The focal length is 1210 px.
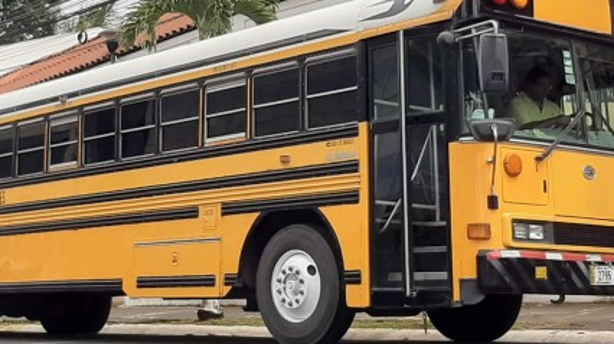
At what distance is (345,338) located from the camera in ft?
43.8

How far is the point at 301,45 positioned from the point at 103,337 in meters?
5.94

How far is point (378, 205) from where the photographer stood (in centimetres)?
1035

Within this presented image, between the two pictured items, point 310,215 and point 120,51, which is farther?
point 120,51

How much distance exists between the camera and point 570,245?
10151 millimetres

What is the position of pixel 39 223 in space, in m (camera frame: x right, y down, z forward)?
(-3.15, 0.61, 14.12)

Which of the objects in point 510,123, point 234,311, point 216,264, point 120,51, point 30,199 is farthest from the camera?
point 120,51

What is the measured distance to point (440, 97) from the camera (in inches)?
398

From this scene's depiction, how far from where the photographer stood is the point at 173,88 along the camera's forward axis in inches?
491

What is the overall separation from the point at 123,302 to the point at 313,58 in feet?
43.9

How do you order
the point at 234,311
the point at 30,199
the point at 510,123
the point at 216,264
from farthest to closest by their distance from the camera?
the point at 234,311, the point at 30,199, the point at 216,264, the point at 510,123

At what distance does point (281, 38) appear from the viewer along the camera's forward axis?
1141cm

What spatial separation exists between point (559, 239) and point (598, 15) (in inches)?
89.5

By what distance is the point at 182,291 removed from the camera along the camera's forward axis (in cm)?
1204

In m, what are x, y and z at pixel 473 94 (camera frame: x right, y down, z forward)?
(1.37, -0.64, 10.01)

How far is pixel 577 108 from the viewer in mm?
10534

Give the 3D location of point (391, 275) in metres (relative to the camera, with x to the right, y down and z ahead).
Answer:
(0.71, 0.87, 10.17)

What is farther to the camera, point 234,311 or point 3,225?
point 234,311

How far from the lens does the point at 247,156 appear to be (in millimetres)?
11541

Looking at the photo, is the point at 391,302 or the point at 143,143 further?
the point at 143,143

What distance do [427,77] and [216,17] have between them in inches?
329

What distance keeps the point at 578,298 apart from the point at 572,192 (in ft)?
23.7

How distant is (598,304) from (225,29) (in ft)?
22.2
